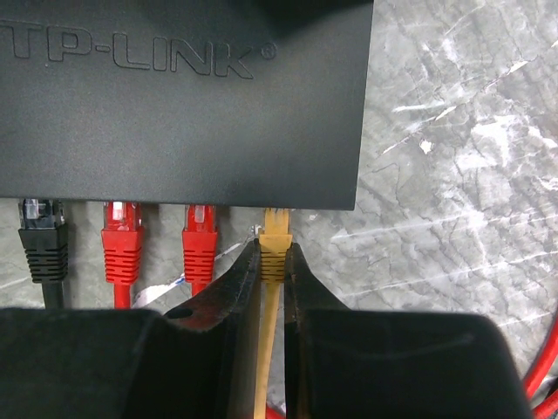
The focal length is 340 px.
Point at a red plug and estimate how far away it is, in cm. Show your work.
Position in the image: (123, 231)
Edges: (105, 255), (140, 255)
Size in pixels = 140 − 105 = 35 px
Real size ≈ 1.3 cm
Depth = focal length × real size ÷ size in pixels = 340 × 1.3 ÷ 35 = 12.6 cm
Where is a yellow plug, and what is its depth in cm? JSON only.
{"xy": [275, 240], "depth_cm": 13.4}
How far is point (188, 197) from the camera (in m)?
0.122
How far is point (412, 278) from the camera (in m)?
0.167
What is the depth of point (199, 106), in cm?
11.7
